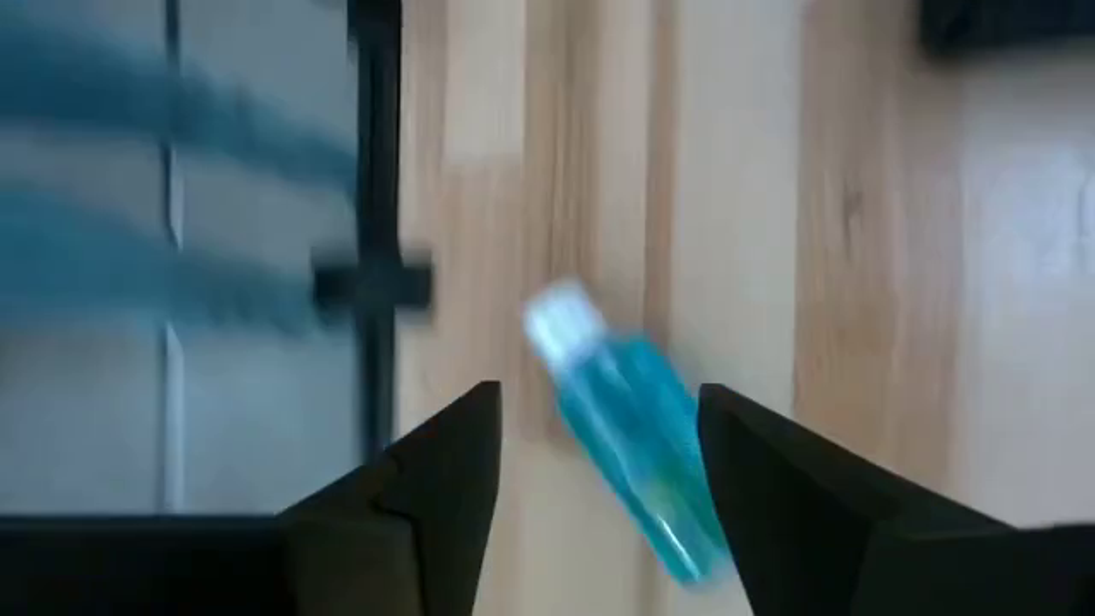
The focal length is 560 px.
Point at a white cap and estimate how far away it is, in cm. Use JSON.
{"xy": [563, 325], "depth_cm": 17.6}
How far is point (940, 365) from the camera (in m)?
0.142
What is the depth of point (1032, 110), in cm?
13.4
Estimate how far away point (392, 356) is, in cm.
21.4
